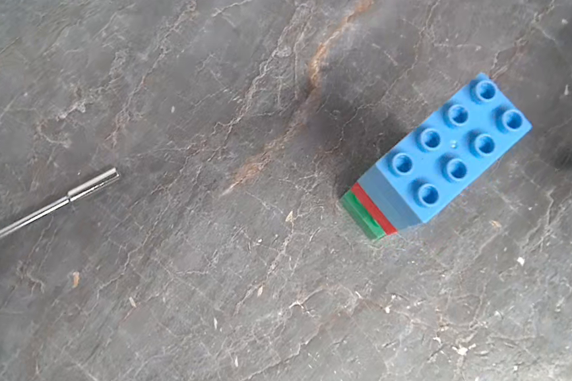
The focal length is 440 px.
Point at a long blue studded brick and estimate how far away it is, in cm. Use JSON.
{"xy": [477, 125], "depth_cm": 19.0}
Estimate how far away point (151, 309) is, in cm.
27.4
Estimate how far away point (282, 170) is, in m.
0.289
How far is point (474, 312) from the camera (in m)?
0.268
